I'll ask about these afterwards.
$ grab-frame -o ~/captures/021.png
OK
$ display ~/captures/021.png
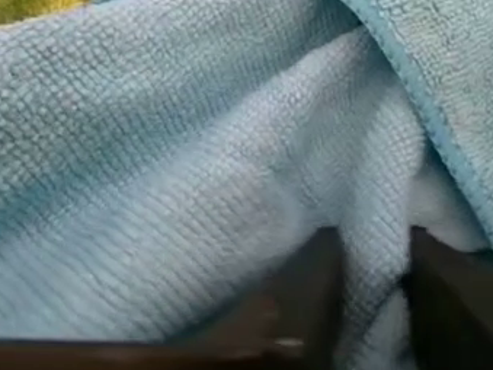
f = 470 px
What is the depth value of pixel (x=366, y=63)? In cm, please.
About 11.8 centimetres
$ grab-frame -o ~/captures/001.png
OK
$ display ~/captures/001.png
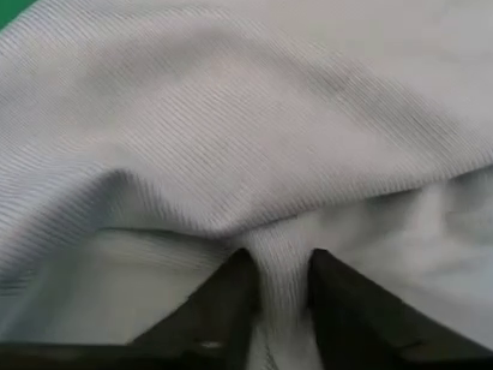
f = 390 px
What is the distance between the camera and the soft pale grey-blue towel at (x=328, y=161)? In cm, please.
About 9.8 centimetres
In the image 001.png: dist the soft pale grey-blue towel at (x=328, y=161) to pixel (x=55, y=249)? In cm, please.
About 7.0 centimetres
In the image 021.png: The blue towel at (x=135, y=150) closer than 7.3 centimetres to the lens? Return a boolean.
False
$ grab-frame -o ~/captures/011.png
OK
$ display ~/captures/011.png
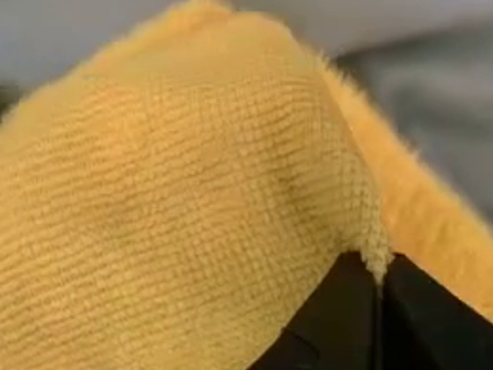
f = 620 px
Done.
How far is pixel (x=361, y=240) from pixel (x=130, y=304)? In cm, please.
About 4.1 centimetres
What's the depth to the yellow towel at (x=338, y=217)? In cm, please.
About 10.3 centimetres
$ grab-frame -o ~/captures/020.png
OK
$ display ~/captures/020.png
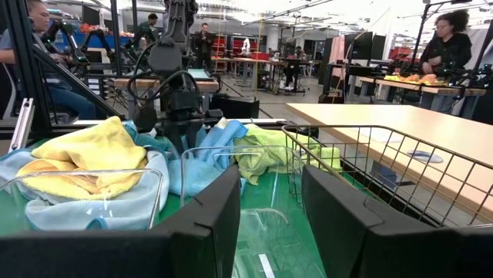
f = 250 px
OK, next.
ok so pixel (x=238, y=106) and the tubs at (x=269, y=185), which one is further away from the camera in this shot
Pixel (x=238, y=106)
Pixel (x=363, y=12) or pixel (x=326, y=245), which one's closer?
Pixel (x=326, y=245)
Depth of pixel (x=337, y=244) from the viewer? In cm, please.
About 7.4 centimetres
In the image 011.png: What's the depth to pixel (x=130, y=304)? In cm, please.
About 10.8 centimetres
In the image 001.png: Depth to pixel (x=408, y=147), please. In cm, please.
About 10.3 centimetres
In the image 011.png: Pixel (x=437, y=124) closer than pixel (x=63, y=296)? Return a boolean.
False
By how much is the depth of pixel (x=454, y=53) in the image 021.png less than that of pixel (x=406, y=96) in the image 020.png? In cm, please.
318.6 centimetres
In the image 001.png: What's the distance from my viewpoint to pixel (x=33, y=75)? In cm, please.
About 9.7 centimetres
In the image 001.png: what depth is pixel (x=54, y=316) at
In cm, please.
About 9.5 centimetres
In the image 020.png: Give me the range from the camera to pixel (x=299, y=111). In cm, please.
About 108.2 centimetres
